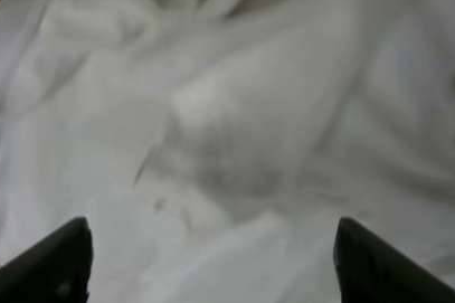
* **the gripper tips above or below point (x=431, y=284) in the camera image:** above
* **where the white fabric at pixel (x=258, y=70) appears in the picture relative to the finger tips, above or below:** above
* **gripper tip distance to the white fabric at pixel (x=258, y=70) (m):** 0.096
